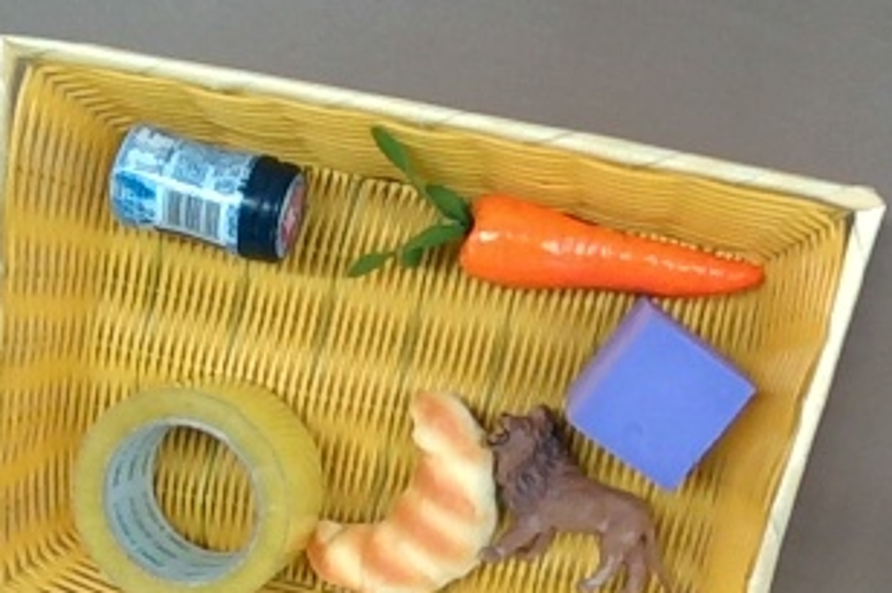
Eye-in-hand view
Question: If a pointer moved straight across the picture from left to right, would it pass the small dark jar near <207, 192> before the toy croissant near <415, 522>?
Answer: yes

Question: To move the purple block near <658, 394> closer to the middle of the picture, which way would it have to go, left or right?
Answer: left

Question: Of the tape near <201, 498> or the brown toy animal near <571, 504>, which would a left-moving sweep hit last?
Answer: the tape

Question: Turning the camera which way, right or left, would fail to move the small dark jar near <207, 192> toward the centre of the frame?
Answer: right

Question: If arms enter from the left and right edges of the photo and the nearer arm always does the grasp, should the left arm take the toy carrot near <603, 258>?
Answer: no

